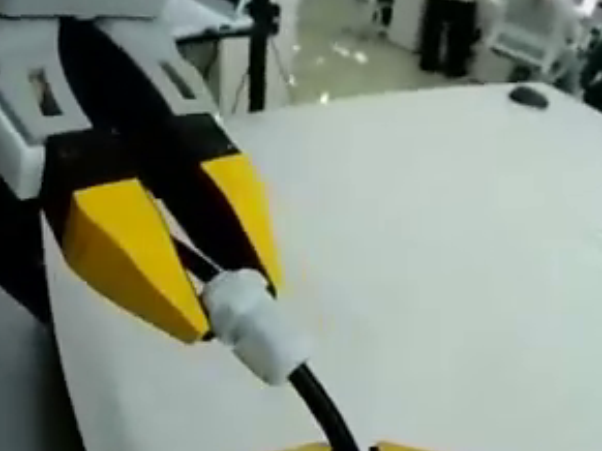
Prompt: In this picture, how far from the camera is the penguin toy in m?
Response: This image doesn't seem to have a penguin toy in it.

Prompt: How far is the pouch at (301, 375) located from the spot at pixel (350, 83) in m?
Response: The camera can't see the pouch from here.

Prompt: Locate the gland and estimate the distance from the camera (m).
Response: (245, 321), 0.108 meters

